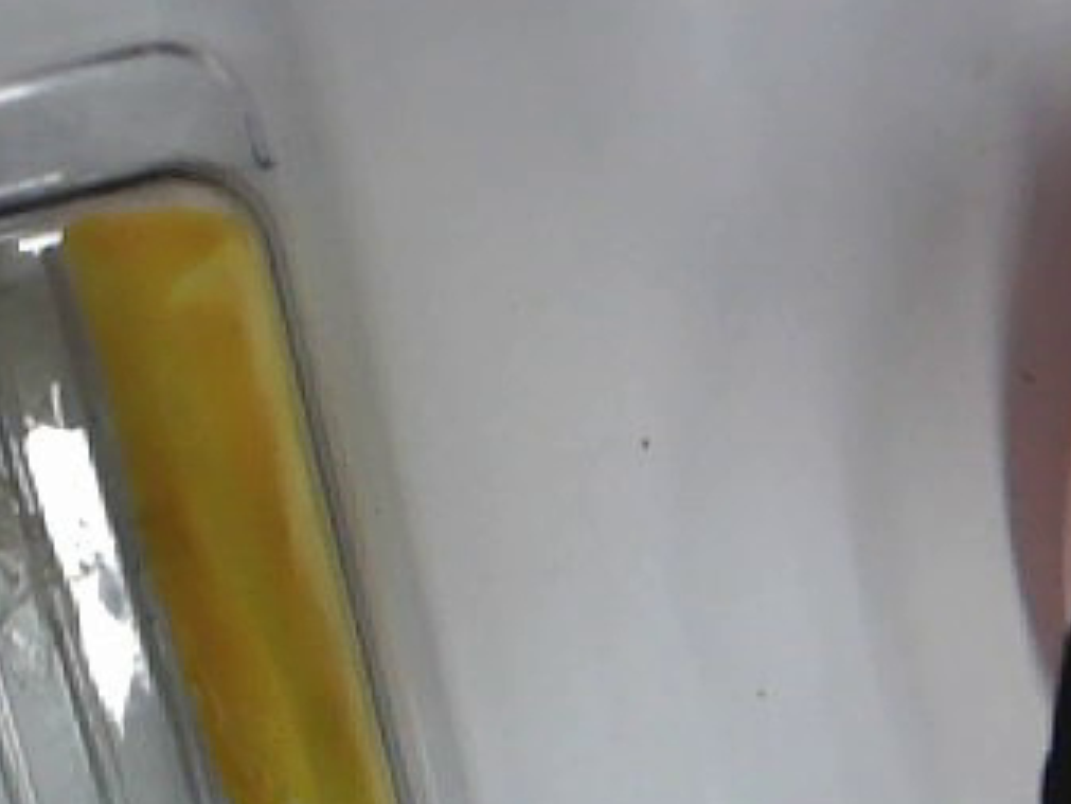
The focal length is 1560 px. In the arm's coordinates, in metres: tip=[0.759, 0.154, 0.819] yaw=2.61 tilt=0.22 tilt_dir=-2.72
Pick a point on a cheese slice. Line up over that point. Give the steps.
Cheese slice: pixel (252, 586)
Where the gripper would land: (322, 438)
Gap right in the image ≈ -0.009 m
Gap up in the image ≈ -0.017 m
Image right, in the arm's axes = (cos(yaw), sin(yaw)) = (cos(2.61), sin(2.61)) = (-0.862, 0.507)
Image up, in the arm's axes = (-sin(yaw), cos(yaw)) = (-0.507, -0.862)
Move = gap right × image right + gap up × image up = -0.009 × (-0.862, 0.507) + (-0.017) × (-0.507, -0.862) = (0.016, 0.010) m
Goal = tip + move = (0.759, 0.154) + (0.016, 0.010) = (0.775, 0.164) m
Length of the move = √(0.016² + 0.010²) = 0.019 m
Lined up already (within 0.02 m)? 0.019 < 0.02, so yes
